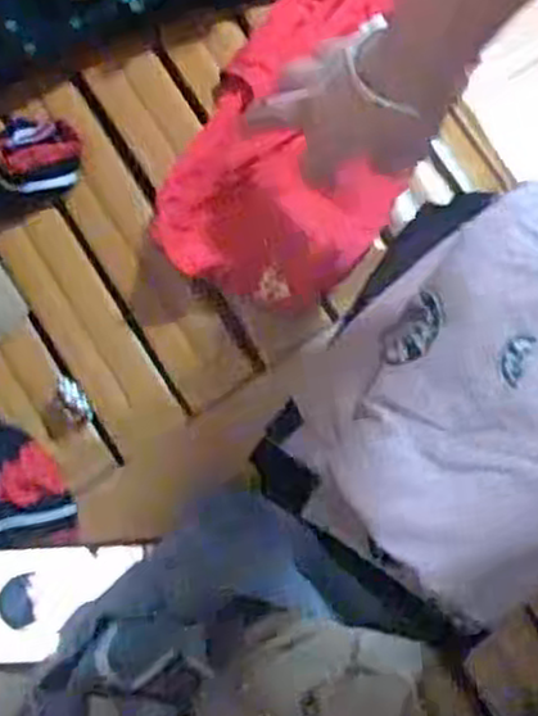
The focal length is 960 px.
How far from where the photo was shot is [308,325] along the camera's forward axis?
0.667 metres

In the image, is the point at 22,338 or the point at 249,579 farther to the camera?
the point at 22,338

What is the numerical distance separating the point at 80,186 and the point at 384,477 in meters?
0.306

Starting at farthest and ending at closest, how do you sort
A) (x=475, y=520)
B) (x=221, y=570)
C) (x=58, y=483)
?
(x=58, y=483), (x=221, y=570), (x=475, y=520)

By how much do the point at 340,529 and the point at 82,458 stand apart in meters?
0.192

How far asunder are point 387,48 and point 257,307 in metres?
0.210

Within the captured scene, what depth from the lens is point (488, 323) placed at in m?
0.572

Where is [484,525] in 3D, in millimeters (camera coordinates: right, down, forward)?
(126, 98, 557)

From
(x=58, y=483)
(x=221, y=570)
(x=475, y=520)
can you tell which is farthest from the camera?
(x=58, y=483)

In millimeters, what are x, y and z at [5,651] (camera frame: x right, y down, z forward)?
(-174, 194, 642)

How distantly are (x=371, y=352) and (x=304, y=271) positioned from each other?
0.092 m

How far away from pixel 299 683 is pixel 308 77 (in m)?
0.360

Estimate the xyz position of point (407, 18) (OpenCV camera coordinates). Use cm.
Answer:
(7.3, -17.9, 50.7)

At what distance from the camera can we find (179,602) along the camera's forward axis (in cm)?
60.8

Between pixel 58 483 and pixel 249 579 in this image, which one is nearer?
pixel 249 579

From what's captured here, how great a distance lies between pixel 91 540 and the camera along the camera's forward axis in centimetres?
66.8

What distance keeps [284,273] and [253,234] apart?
0.034 metres

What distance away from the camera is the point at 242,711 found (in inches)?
22.88

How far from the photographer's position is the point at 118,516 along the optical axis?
66.8 cm

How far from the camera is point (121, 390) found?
0.687m

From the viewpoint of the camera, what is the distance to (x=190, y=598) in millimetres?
609

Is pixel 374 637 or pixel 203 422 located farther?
pixel 203 422

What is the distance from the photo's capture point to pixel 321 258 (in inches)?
26.00
